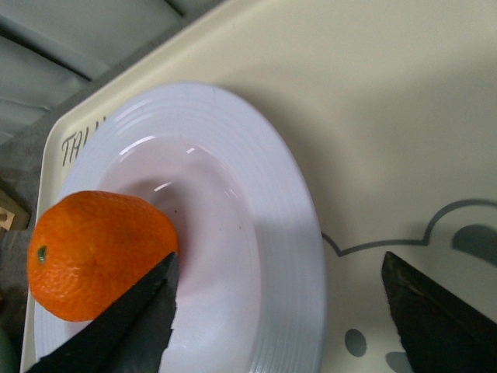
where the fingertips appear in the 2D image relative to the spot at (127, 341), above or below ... above
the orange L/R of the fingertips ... left
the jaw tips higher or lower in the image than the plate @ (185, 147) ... lower
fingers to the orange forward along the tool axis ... 1.5 in
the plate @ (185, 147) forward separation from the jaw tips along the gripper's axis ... 4.0 in
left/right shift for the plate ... left by 1.9 in
